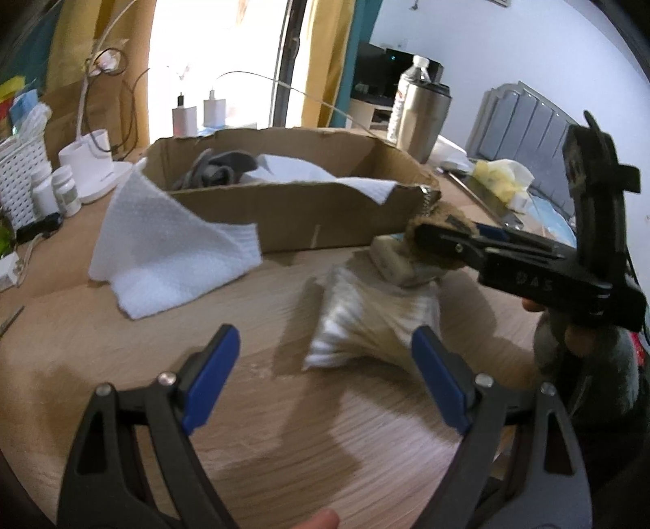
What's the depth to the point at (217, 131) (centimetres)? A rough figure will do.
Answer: 21 cm
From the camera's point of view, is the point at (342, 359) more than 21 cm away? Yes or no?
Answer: no
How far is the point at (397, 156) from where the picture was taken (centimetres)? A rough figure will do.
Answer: 25 cm
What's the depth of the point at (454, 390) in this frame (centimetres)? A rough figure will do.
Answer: 7 cm
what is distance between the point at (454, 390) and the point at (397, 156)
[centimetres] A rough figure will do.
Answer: 25 cm
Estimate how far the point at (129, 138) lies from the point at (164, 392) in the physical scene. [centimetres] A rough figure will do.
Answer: 48 cm
